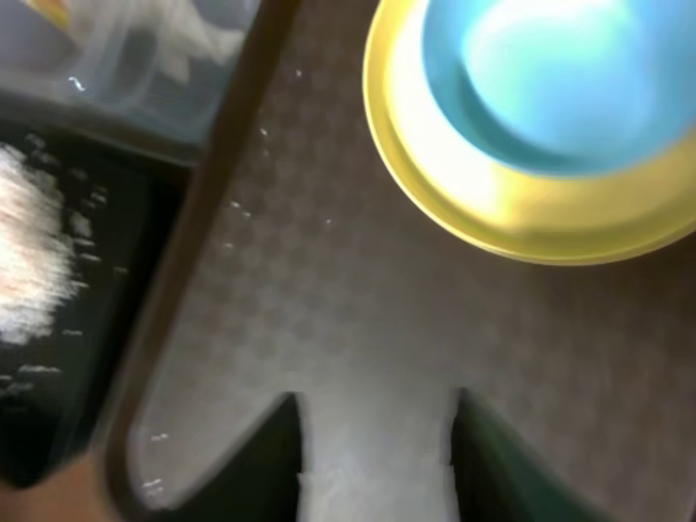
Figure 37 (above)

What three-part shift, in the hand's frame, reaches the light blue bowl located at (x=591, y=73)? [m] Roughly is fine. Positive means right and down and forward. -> [+0.11, -0.06, +0.17]
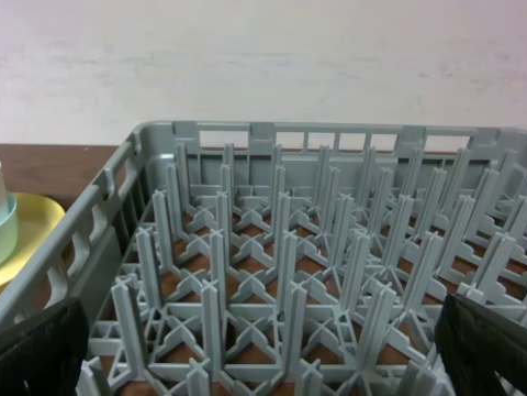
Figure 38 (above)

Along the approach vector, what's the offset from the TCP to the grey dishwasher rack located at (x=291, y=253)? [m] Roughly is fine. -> 0.15
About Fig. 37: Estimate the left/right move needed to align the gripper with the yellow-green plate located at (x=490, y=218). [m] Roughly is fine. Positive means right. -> +0.06
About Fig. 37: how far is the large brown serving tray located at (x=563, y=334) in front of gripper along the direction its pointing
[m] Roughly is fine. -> 0.12
